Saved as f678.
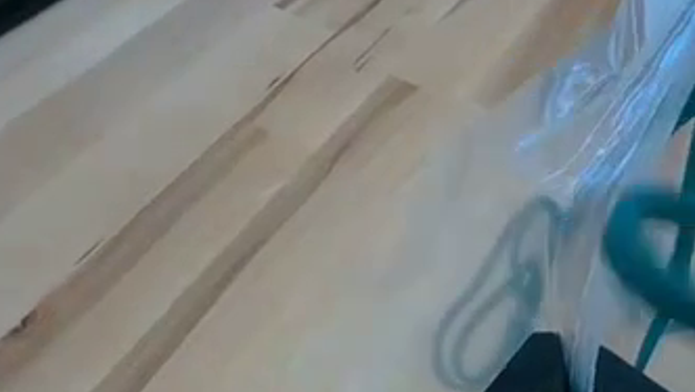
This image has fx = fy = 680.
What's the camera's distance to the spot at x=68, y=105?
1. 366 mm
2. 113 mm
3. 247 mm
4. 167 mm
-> 1
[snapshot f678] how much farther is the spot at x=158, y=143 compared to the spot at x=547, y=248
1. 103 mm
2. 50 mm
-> 2
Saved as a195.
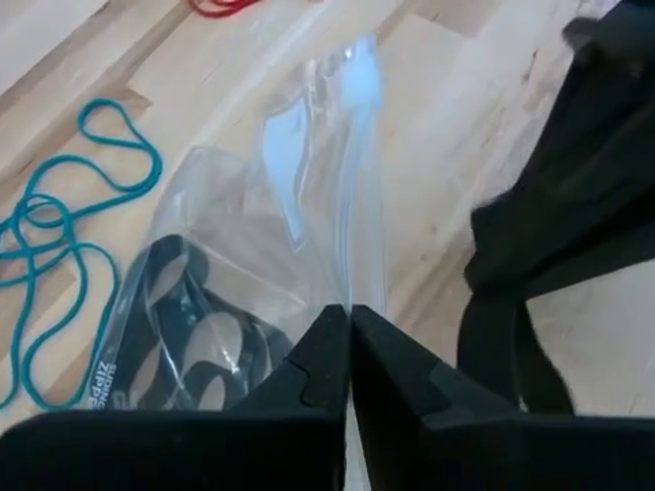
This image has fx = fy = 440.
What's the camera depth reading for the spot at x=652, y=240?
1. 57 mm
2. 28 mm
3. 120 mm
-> 3
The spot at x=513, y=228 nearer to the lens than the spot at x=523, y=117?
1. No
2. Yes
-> 2
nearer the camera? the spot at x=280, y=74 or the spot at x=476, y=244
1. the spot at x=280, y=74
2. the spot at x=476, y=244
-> 2
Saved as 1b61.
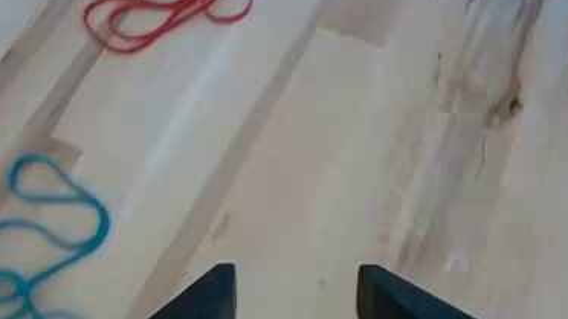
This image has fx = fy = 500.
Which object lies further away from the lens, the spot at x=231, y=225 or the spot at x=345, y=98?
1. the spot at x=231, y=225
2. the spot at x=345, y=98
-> 2
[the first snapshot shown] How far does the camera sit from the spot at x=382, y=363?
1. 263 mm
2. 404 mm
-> 1
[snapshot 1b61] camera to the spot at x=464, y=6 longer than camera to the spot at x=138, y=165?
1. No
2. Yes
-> 2
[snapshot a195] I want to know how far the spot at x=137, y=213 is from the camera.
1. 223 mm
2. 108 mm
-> 1
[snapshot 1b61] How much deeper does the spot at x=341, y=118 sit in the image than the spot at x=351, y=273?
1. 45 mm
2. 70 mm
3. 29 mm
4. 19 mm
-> 1
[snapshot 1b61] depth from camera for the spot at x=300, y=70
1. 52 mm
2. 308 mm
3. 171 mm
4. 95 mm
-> 2
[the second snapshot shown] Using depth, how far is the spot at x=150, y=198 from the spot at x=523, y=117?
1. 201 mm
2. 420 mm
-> 1
